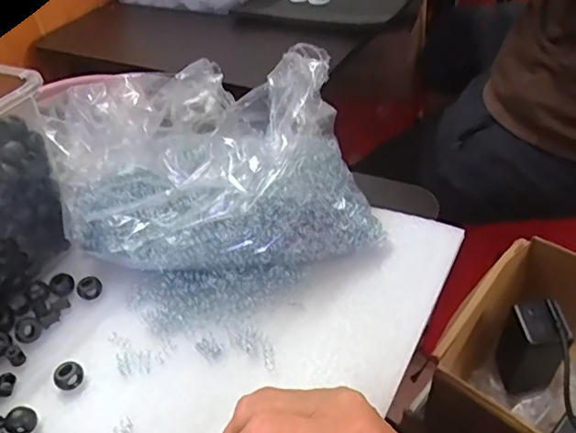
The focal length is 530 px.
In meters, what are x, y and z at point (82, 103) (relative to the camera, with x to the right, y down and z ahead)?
(-0.147, -0.081, 0.378)

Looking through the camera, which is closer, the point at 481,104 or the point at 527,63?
the point at 527,63

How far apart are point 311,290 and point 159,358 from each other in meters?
0.113

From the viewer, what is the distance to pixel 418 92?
3.850 feet

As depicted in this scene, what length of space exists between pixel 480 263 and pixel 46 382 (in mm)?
800

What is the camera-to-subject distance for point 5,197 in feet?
1.211

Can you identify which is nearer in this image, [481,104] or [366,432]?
[366,432]

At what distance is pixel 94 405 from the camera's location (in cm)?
33.3

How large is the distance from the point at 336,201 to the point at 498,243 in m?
0.617

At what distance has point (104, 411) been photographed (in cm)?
32.9

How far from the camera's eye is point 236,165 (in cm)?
36.1

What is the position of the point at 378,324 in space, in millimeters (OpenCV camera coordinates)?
(61, 73, 358)

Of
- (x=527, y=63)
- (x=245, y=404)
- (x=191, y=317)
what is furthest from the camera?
(x=527, y=63)

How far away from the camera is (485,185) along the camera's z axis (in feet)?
2.547

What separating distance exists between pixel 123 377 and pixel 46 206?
149mm

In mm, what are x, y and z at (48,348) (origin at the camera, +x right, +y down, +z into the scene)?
(-168, 92, 370)

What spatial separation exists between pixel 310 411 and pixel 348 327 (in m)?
0.109

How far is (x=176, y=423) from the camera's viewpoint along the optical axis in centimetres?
31.7

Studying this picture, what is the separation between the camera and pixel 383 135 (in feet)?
3.712

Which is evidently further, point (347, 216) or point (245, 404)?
point (347, 216)

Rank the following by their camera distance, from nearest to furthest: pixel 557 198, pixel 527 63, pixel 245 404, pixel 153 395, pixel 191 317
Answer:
pixel 245 404 → pixel 153 395 → pixel 191 317 → pixel 527 63 → pixel 557 198

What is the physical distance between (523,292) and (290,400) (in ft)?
1.559

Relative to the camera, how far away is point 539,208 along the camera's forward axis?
771 mm
